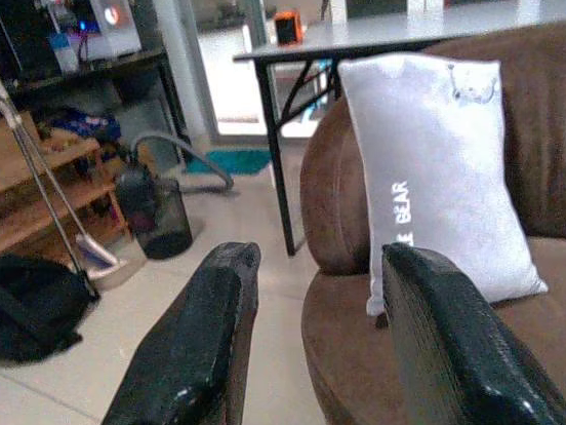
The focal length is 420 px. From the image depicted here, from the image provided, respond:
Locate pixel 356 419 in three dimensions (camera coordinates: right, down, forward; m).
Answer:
(0.098, 0.276, 0.549)

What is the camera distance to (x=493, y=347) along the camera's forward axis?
0.060m

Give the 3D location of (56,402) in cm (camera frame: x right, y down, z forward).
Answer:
(-58.8, 49.5, 107.9)

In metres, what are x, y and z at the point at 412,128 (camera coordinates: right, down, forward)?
(0.194, -0.124, 0.620)

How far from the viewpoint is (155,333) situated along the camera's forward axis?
67mm

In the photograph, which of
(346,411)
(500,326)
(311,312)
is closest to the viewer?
(500,326)

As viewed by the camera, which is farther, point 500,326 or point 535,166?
point 535,166

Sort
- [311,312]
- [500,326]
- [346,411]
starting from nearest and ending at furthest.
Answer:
[500,326] → [346,411] → [311,312]

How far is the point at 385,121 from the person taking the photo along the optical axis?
637 millimetres

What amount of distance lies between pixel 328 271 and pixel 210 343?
72.8 centimetres

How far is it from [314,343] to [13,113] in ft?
3.572

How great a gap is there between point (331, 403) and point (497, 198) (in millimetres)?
388

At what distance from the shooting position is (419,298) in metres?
0.076

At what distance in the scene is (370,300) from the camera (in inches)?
23.83

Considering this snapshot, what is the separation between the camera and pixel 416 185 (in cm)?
60.4

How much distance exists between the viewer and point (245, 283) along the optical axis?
7.9cm

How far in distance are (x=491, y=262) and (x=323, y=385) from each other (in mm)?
303

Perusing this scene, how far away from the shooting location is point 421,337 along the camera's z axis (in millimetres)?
74

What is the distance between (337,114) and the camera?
2.459 ft

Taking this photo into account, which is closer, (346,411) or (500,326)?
(500,326)

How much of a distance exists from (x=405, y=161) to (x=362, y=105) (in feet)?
0.394

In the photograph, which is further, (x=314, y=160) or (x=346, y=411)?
(x=314, y=160)

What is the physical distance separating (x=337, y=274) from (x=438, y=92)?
35.4cm
